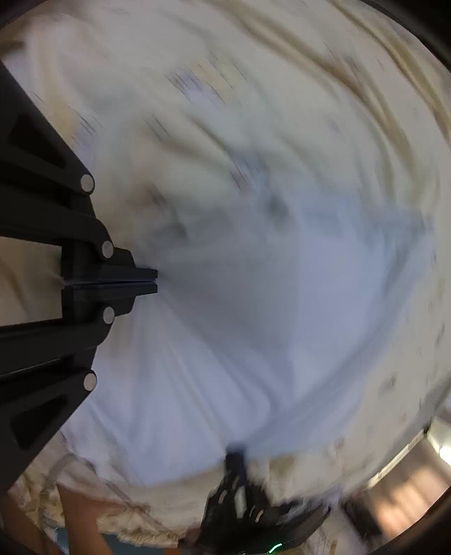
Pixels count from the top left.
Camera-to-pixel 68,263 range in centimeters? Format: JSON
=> {"result_cm": 7.3}
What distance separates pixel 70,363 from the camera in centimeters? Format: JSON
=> {"result_cm": 7.1}
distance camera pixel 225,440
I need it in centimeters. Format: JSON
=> {"result_cm": 13.7}
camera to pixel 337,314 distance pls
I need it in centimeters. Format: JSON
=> {"result_cm": 14.4}
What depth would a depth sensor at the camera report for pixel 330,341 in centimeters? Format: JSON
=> {"result_cm": 14.6}
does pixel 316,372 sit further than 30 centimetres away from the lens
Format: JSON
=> {"result": false}
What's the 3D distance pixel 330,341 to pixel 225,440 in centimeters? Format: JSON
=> {"result_cm": 11.6}
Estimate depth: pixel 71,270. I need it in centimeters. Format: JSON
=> {"result_cm": 7.2}
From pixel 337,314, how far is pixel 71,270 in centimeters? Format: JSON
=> {"result_cm": 17.2}
